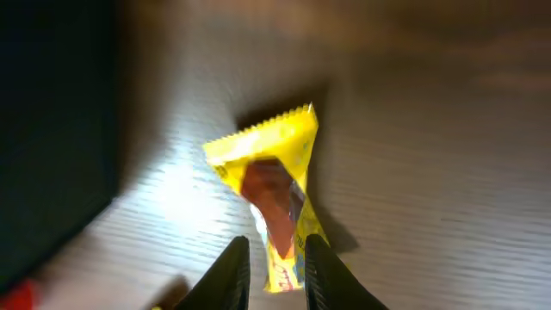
In the left-right direction, the yellow Apollo packet @ (259, 158) is displaced from the claw by 0.6 centimetres to the left.
For the arm to point straight at the yellow Apollo packet @ (259, 158), its up/down shift in the gripper's own frame is 1.7 centimetres up.
The yellow Apollo packet @ (259, 158) lies ahead of the gripper tips, along the gripper axis, by 4.1 centimetres.
